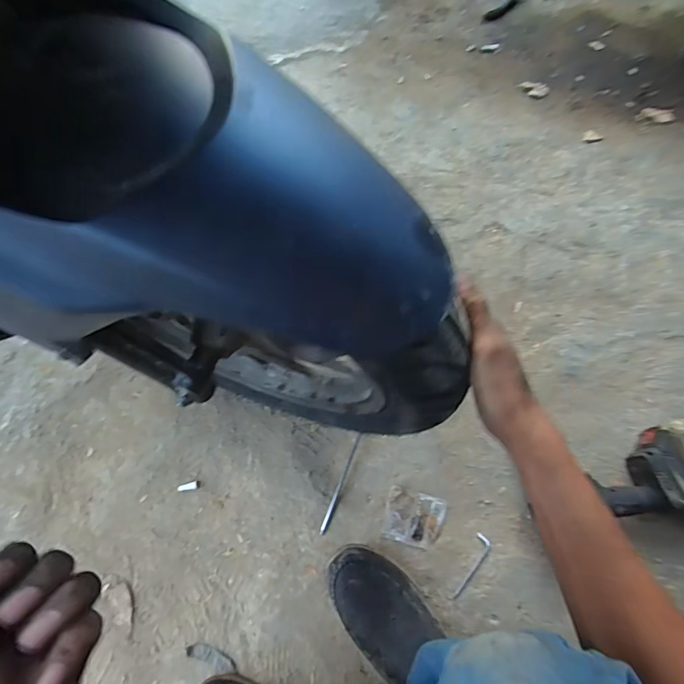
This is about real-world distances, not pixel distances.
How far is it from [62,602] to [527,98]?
1.116 meters

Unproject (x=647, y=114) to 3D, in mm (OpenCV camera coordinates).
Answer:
(660, -490, 939)

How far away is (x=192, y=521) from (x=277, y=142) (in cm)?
58.8

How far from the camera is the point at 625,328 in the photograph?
29.30 inches

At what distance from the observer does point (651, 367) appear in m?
0.727

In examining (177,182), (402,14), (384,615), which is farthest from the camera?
(402,14)

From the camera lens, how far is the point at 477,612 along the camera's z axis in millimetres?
596

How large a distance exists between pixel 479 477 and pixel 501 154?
631mm

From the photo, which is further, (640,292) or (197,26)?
(640,292)

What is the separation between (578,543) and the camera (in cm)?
31.5

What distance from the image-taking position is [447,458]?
0.675 meters

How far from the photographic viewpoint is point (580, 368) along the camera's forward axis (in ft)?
2.345

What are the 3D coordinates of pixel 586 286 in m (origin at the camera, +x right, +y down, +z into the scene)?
(0.433, -0.099, 0.770)

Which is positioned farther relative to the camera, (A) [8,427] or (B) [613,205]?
(B) [613,205]

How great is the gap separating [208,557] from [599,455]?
611mm

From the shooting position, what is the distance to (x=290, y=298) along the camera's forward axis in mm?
229

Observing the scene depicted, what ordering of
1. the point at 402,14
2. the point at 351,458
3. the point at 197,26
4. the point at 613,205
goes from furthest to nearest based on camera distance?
1. the point at 402,14
2. the point at 613,205
3. the point at 351,458
4. the point at 197,26

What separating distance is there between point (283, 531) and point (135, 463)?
0.250 metres

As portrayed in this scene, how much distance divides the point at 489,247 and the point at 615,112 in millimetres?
474

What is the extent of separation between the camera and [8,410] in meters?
0.685

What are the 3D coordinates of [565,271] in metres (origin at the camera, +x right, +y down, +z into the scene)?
(0.397, -0.125, 0.774)

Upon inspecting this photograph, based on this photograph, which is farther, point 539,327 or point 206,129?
point 539,327

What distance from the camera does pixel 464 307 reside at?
0.337 metres
